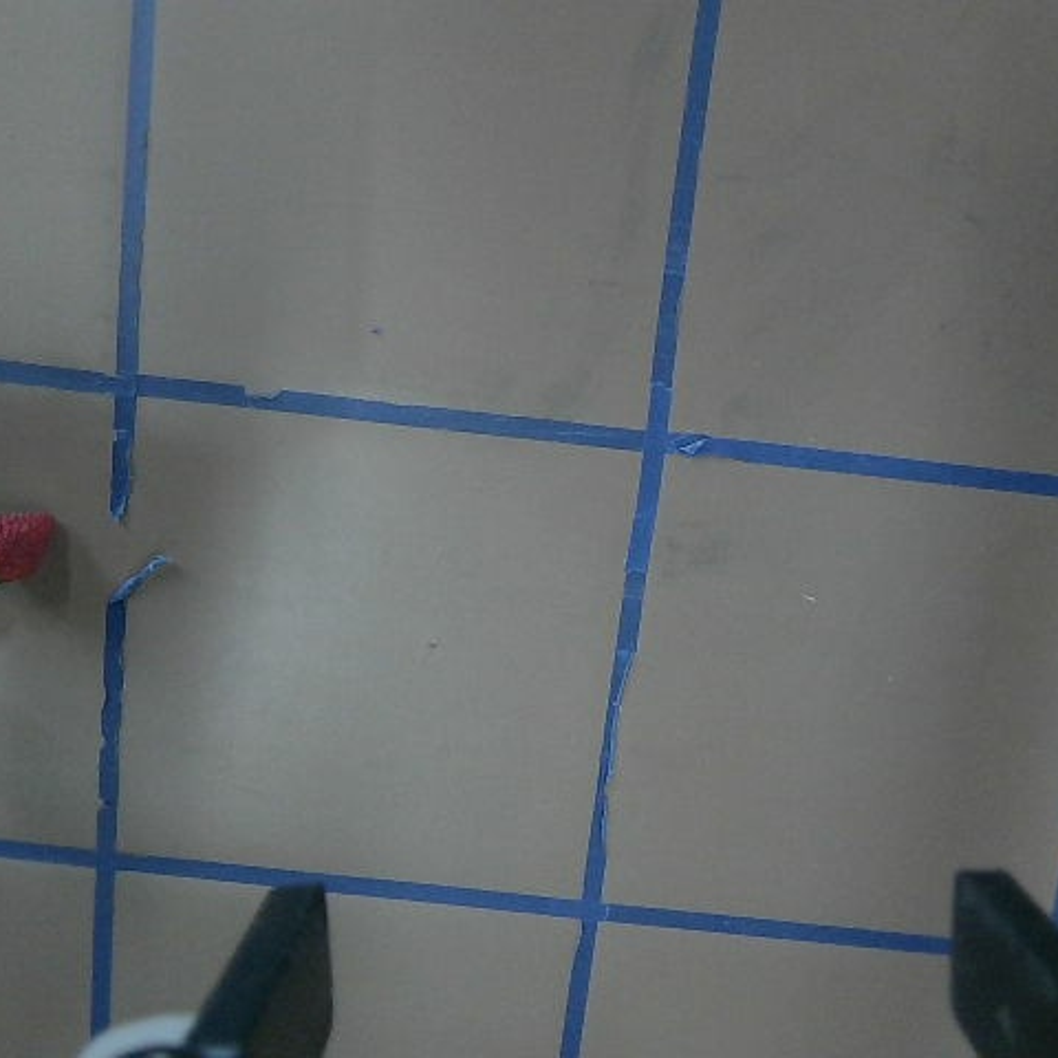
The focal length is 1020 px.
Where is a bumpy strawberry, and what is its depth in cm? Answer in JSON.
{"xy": [7, 549], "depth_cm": 45.5}
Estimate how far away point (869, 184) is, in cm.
45.2
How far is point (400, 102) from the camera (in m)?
0.446
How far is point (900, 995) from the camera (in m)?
0.524
